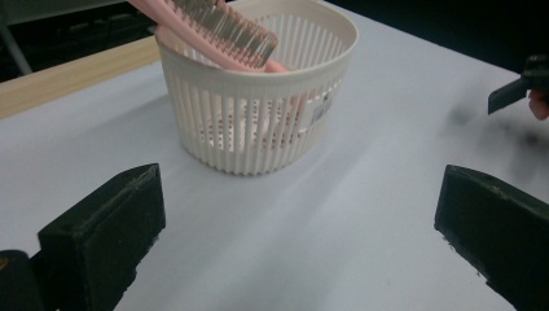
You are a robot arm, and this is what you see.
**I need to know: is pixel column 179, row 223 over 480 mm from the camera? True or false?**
False

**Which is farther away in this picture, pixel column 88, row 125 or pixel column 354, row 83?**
It would be pixel column 354, row 83.

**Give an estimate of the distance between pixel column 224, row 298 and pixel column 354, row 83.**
My estimate is 303 mm.

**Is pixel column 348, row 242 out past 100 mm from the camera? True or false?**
True

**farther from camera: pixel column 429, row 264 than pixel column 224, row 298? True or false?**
True

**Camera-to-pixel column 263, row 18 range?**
The camera is 267 mm from pixel column 263, row 18.

